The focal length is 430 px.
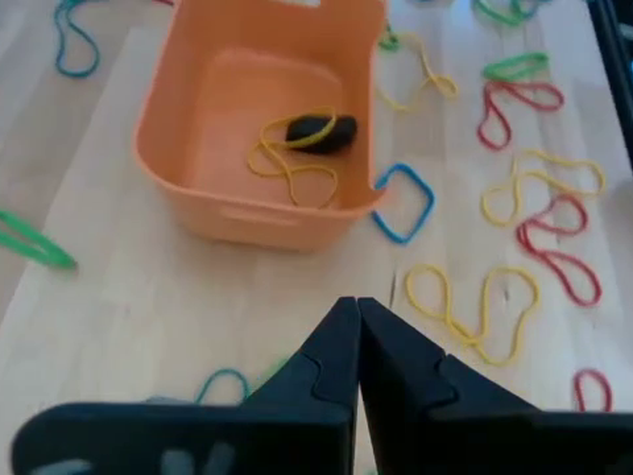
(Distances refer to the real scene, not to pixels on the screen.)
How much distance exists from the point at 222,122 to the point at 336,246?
0.435 feet

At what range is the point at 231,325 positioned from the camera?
0.268 metres

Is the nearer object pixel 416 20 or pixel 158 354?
pixel 158 354

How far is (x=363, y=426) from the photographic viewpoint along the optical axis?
25.7cm

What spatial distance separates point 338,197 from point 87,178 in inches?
7.02

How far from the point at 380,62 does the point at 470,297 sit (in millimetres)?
229

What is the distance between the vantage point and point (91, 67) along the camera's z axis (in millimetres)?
332

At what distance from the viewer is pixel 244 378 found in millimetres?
256

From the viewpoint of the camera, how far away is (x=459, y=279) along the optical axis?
1.033 feet

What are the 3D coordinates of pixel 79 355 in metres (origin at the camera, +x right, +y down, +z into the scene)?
(-0.139, 0.069, 0.243)

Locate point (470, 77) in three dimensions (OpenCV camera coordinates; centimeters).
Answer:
(14.7, -15.3, 41.3)

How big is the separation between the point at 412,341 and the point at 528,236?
0.305m

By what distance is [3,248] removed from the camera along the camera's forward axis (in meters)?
0.260

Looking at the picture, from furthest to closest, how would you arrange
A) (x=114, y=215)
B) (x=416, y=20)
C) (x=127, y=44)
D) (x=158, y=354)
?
(x=416, y=20), (x=127, y=44), (x=114, y=215), (x=158, y=354)

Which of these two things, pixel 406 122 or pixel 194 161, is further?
pixel 406 122

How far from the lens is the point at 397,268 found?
0.309m

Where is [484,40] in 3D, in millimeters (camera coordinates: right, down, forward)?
(172, -202, 443)

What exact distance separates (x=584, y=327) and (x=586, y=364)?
0.028 metres

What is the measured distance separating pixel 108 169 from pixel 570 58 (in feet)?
1.531

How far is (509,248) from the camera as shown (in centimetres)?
33.5

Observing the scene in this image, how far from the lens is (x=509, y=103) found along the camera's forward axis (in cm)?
40.8

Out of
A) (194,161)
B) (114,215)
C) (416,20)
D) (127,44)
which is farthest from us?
(416,20)

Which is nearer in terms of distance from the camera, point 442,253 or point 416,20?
point 442,253
